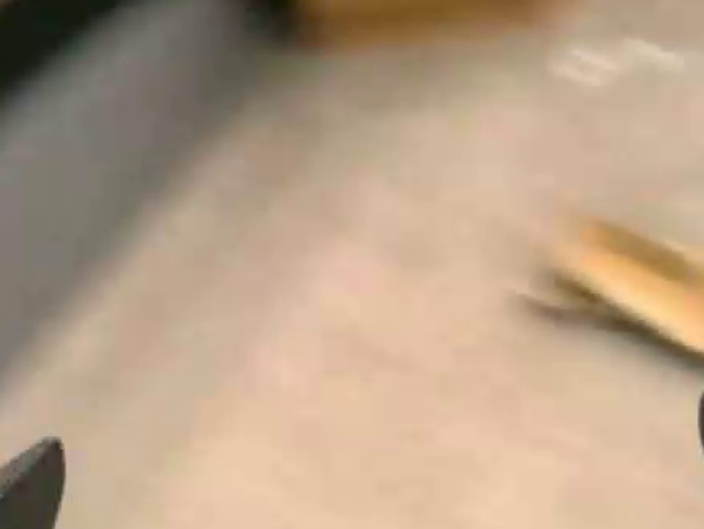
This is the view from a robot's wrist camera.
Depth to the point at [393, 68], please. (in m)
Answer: ~1.260 meters
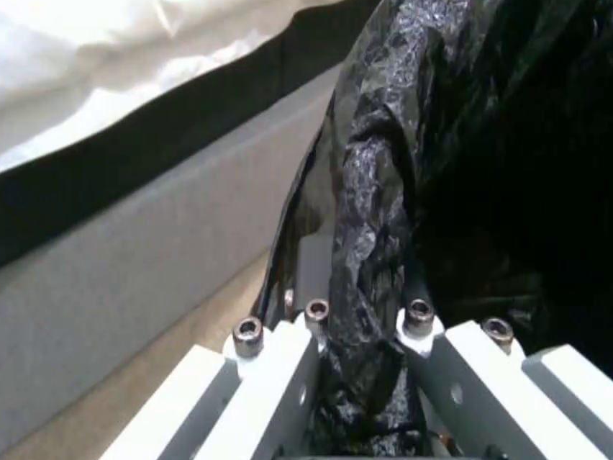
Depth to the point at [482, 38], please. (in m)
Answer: ~0.124 meters
